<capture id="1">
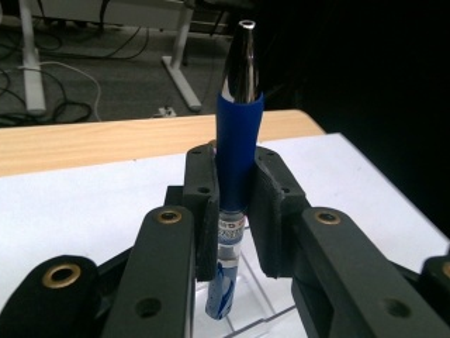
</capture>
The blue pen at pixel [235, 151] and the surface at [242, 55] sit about 2.8 centimeters from each other.
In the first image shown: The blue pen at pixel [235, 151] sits 9.5 centimeters from the camera.
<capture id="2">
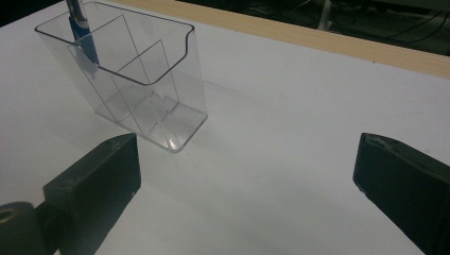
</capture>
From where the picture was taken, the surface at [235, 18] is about 44.0 centimeters away.
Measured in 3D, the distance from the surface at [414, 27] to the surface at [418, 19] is 12.6 centimeters.
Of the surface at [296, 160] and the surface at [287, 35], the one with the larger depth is the surface at [287, 35].
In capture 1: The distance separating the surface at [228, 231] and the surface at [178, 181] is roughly 26.3 centimeters.
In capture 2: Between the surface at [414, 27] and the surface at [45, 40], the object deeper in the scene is the surface at [414, 27].
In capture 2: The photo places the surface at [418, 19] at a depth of 156.9 centimeters.
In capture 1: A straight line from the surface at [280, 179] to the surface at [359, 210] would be 40.2 centimeters long.
